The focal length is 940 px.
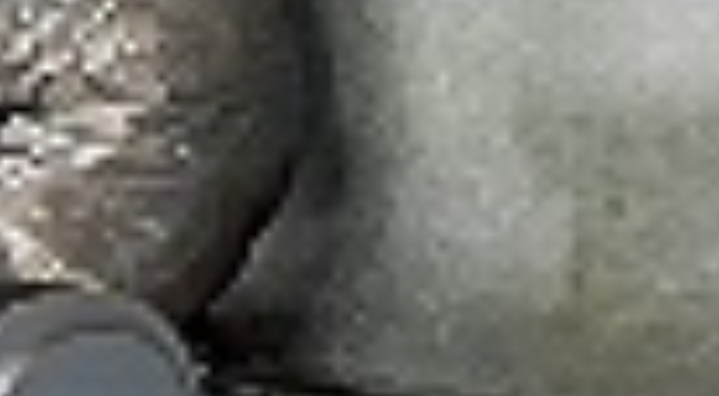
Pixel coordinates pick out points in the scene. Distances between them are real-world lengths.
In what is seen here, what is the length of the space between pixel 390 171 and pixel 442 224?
0.057m

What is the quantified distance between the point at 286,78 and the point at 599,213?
0.227 metres

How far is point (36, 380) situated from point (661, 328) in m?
0.437

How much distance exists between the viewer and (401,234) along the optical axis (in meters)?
0.713

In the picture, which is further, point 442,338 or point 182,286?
point 442,338

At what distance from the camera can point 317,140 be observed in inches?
29.36

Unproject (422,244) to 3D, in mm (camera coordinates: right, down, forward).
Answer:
(46, 35, 705)

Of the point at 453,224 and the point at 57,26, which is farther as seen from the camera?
the point at 453,224

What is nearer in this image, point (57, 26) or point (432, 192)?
point (57, 26)

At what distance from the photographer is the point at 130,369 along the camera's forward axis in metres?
0.311

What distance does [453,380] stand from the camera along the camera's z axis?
713 mm

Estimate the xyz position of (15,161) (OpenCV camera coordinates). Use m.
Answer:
(-0.228, -0.024, 0.618)

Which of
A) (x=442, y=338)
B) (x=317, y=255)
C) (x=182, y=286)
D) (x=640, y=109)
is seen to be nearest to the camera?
(x=640, y=109)

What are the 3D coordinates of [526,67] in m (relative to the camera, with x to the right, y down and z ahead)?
(0.110, -0.087, 0.626)

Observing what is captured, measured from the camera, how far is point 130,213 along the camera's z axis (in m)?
0.616

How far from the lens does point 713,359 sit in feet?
1.938

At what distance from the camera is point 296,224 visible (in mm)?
776

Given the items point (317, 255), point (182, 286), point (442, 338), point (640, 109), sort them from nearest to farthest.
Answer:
point (640, 109) < point (182, 286) < point (442, 338) < point (317, 255)

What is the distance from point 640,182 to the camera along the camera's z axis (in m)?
0.598

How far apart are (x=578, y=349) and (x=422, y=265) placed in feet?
0.426

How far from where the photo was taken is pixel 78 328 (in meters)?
0.294

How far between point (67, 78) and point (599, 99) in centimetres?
34.2

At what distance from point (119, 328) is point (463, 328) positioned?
16.59 inches
